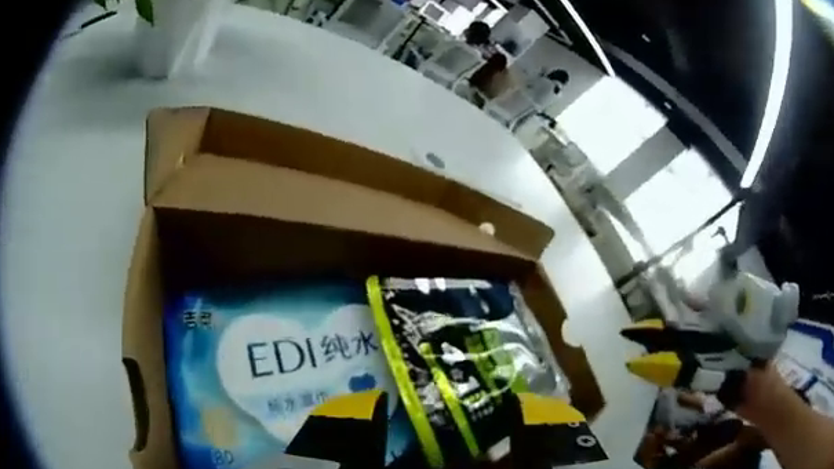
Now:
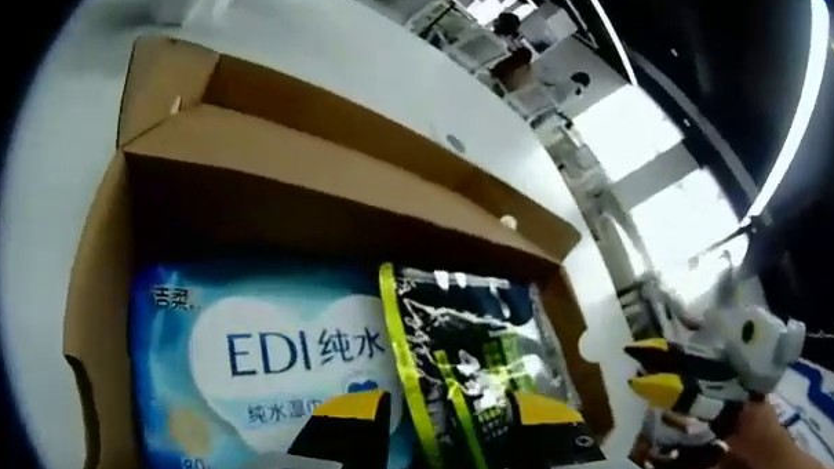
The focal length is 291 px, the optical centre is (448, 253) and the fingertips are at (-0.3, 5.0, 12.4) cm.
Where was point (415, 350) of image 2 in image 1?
[403, 345]
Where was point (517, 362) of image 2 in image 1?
[499, 350]
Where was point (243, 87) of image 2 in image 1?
[234, 135]
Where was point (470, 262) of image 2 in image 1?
[449, 268]
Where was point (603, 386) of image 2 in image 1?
[588, 367]
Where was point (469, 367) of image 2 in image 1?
[453, 357]
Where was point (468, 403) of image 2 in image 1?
[453, 387]
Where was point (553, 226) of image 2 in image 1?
[528, 227]
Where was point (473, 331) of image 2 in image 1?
[455, 327]
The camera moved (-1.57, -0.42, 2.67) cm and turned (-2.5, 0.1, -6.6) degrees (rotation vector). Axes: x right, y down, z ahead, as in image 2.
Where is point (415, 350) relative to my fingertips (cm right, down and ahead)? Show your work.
In image 1: (403, 345)
Lens distortion: small
Without the rotation = (403, 345) rotated by (2.5, -0.1, 6.6) degrees = (394, 326)
Parallax in y = 326 - 350 = -24 px
Pixels from centre = 326 - 253 = 73 px
Depth = (focal length * move down - pixels from centre * move ahead) / parallax = (291 * (-0.42) - 73 * 2.67) / (-24) = (-122.22 - 194.91) / (-24) = -317.13 / (-24) = 13.2 cm
Right of the camera: about -1.5 cm
Down from the camera: about 4.6 cm
From the fingertips = (right, down, depth) - fingertips = (-1.5, 4.6, 13.2) - (-0.3, 5.0, 12.4) = (-1.2, -0.4, 0.8) cm
Is that point where the fingertips would close? maybe
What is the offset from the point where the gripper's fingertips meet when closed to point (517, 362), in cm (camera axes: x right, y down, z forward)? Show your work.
In image 1: (499, 350)
Lens distortion: too large to triangulate
Depth: about 17.3 cm
Right of the camera: about 4.4 cm
Down from the camera: about 7.0 cm
From the fingertips = (right, down, depth) - fingertips = (4.4, 7.0, 17.3) - (-0.3, 5.0, 12.4) = (4.7, 2.0, 4.9) cm
Is that point where the fingertips would close? no
